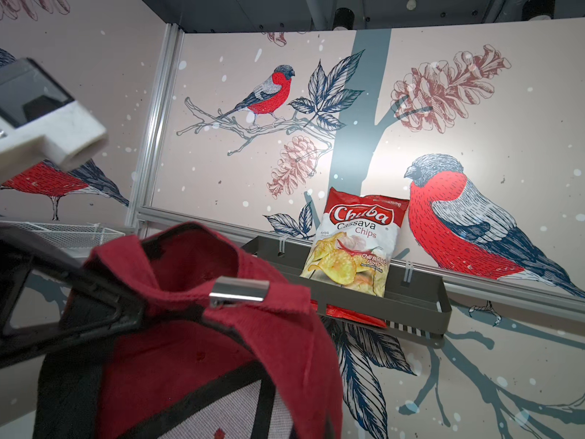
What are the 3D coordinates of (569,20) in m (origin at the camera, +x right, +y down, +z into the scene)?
(0.561, -0.376, 0.444)

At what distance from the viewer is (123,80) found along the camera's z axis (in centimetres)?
68.2

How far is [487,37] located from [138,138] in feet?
2.99

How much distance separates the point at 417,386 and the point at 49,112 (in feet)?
2.22

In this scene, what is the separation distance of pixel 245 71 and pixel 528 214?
755 millimetres

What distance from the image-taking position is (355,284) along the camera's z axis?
41.5 cm

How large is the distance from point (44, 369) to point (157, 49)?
832 mm

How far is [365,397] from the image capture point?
1.808 ft

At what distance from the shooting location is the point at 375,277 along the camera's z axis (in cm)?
42.4

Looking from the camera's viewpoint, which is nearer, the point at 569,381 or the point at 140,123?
the point at 569,381

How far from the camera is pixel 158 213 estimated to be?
0.72m

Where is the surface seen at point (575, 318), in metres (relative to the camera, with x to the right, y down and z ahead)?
(0.481, 0.158, 0.377)

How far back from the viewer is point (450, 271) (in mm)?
462

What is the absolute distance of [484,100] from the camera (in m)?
0.49

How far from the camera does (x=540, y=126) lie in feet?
1.48

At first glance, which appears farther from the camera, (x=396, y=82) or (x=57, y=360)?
(x=396, y=82)

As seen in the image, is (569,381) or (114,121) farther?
(114,121)

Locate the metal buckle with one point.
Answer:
(238, 292)
